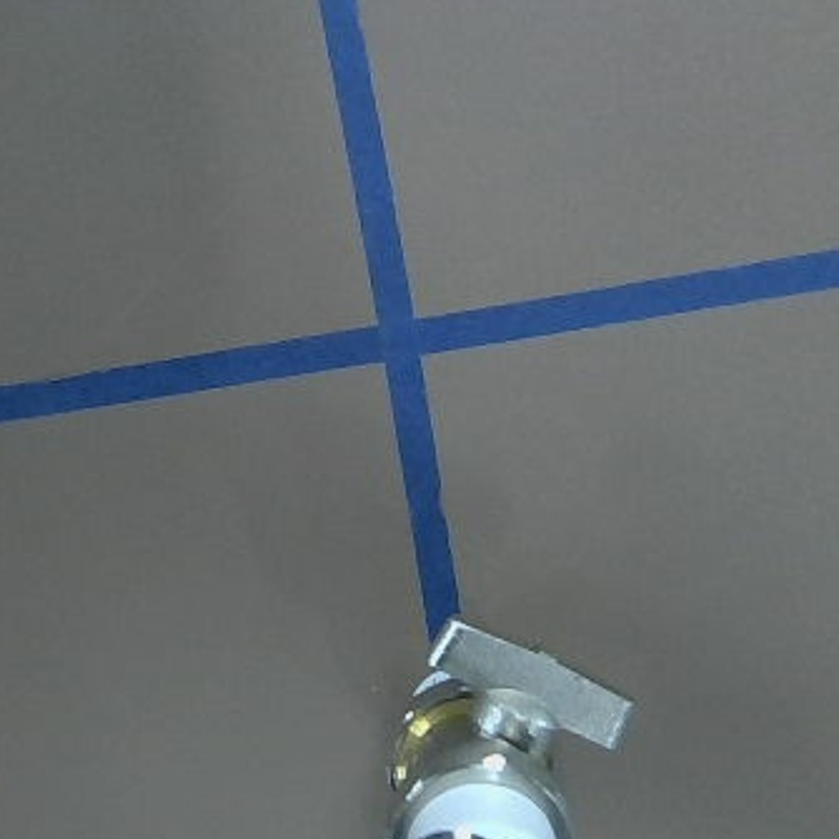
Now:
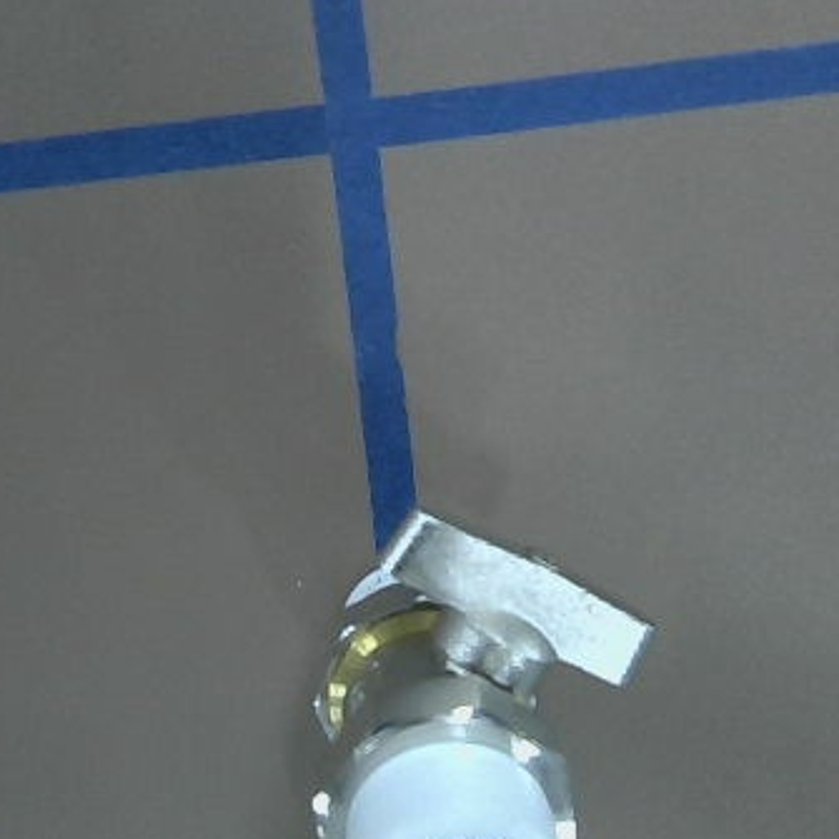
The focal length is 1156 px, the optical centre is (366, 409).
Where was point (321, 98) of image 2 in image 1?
[375, 321]
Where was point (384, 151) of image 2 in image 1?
[425, 358]
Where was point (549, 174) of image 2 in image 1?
[551, 369]
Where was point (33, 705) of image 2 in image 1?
[171, 788]
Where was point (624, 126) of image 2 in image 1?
[607, 331]
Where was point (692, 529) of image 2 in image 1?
[678, 634]
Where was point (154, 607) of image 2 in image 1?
[262, 709]
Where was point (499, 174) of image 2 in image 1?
[513, 370]
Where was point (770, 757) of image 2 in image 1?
[752, 812]
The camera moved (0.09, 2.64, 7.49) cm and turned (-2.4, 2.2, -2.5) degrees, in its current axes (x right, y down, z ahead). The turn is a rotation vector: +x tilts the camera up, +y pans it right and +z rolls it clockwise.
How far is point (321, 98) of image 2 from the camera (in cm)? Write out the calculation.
Match in image 1: (375, 321)
Lens distortion: small
Corrected for the turn = (375, 321) rotated by (2.4, -2.2, 2.5) degrees = (335, 272)
Parallax in y = 272 - 98 = 174 px
Pixels from centre = 272 - 409 = -137 px
Depth = (focal length * move down - pixels from centre * move ahead) / parallax = (1156 * 2.64 - (-137) * 7.49) / 174 = (3051.84 - (-1026.13)) / 174 = 4077.97 / 174 = 23.4 cm
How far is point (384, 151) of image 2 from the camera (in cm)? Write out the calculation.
Match in image 1: (425, 358)
Lens distortion: small
Corrected for the turn = (425, 358) rotated by (2.4, -2.2, 2.5) degrees = (384, 311)
Parallax in y = 311 - 151 = 160 px
Pixels from centre = 311 - 409 = -98 px
Depth = (focal length * move down - pixels from centre * move ahead) / parallax = (1156 * 2.64 - (-98) * 7.49) / 160 = (3051.84 - (-734.02)) / 160 = 3785.86 / 160 = 23.7 cm
